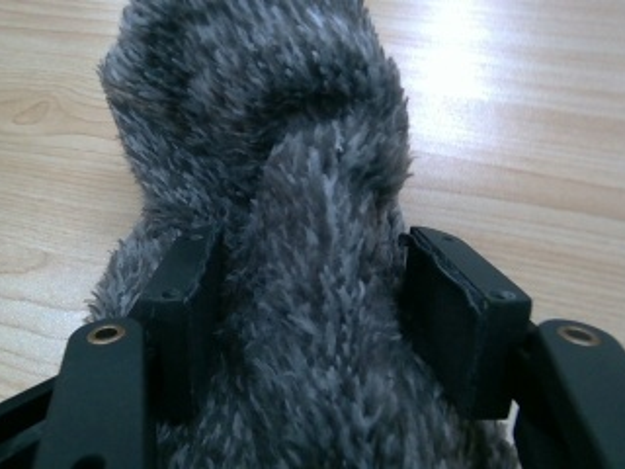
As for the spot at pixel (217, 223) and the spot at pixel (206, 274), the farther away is the spot at pixel (217, 223).
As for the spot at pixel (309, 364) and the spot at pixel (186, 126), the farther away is the spot at pixel (186, 126).
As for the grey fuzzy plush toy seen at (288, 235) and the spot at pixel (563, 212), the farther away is the spot at pixel (563, 212).
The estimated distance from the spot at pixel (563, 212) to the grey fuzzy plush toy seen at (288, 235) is 0.097 m.
